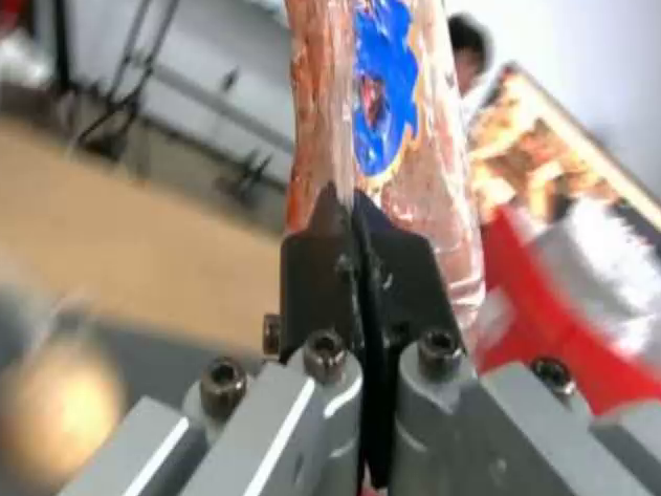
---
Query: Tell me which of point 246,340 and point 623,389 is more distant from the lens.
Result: point 246,340
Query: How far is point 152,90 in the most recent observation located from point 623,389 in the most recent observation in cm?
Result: roughly 311.7 centimetres
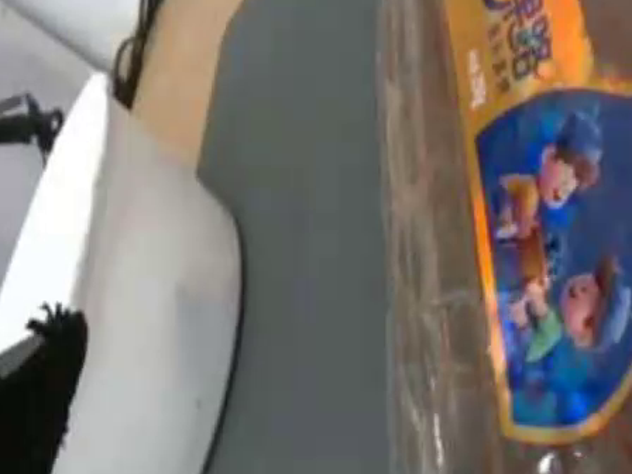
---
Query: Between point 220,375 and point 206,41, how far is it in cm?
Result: roughly 32.4 centimetres
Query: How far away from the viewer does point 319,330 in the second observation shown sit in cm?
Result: roughly 30.2 centimetres
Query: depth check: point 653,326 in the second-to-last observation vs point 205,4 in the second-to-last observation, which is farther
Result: point 205,4 in the second-to-last observation
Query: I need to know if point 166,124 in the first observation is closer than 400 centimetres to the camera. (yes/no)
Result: yes
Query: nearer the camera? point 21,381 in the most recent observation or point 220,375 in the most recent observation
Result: point 21,381 in the most recent observation
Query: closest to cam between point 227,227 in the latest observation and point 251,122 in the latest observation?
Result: point 227,227 in the latest observation
